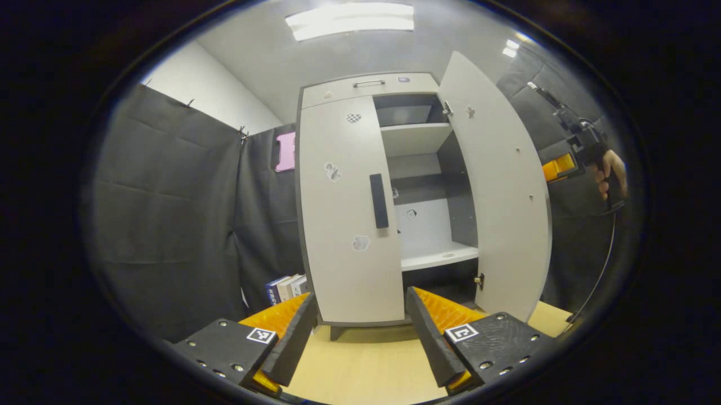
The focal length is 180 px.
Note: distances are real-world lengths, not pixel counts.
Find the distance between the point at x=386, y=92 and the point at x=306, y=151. 0.366 m.
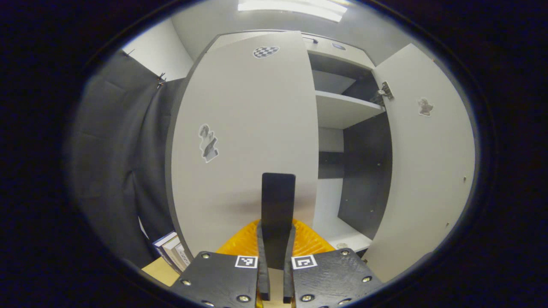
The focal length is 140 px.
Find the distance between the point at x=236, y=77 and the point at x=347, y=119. 0.348 m.
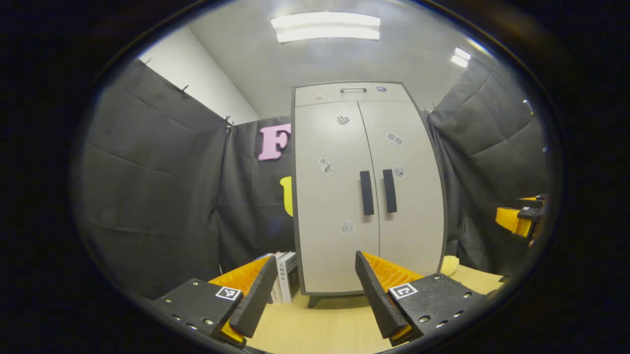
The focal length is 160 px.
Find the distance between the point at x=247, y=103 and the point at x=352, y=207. 2.702 m.
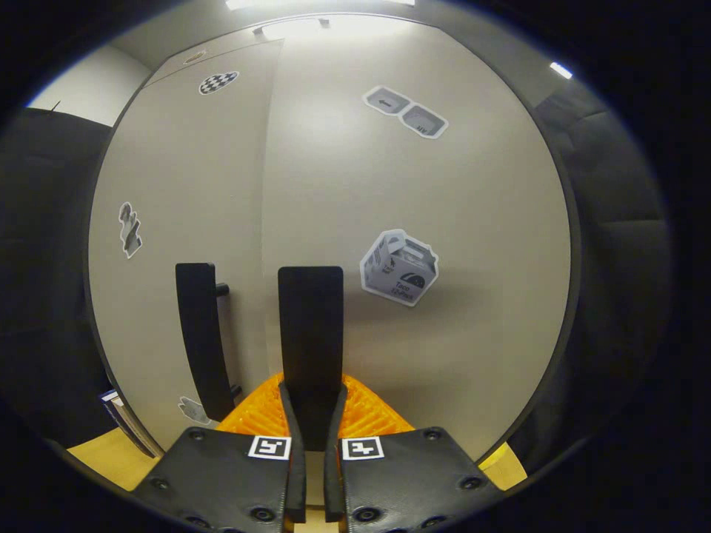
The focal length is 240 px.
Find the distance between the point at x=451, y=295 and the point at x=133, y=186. 0.310 m.
